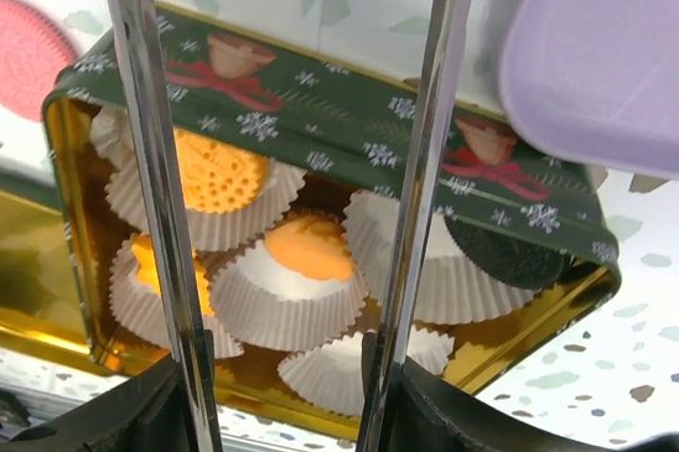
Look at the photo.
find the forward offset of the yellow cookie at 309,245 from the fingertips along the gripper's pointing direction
2.0 in.
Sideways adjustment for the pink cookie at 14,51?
Left 3.9 in.
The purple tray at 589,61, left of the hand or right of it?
Right.
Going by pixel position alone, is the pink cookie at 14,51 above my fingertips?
Yes.
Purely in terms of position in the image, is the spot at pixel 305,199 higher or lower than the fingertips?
Higher.
